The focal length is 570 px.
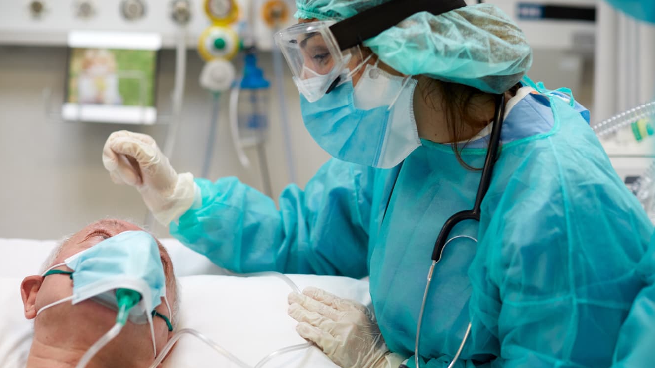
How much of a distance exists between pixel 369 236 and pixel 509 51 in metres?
0.64

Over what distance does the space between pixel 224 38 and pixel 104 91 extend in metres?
0.55

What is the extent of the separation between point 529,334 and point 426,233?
0.27 meters

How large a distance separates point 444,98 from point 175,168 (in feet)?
5.54

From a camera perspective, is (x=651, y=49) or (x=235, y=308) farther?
(x=651, y=49)

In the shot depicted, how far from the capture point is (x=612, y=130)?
176cm

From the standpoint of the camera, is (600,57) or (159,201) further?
(600,57)

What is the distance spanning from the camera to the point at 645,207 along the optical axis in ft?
5.57

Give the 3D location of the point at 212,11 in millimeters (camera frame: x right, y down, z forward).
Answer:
(-469, -707, 2322)

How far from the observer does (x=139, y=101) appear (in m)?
2.35

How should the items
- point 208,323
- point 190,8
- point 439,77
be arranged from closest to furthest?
point 439,77 → point 208,323 → point 190,8

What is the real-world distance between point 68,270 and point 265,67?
159 cm

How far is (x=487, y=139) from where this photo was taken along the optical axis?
109 cm

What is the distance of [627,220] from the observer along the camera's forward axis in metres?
0.94

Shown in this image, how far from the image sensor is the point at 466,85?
1.10 m

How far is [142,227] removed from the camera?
4.53 feet

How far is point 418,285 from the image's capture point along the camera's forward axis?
1119 mm

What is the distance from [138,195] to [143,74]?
54 cm

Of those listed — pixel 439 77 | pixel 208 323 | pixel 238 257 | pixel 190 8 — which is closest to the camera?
pixel 439 77

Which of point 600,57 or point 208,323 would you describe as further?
point 600,57

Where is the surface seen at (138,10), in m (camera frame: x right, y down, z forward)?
(-0.78, -0.72, 2.35)

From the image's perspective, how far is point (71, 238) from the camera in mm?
1245

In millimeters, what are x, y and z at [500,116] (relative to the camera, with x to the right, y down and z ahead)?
(321, -126, 1058)
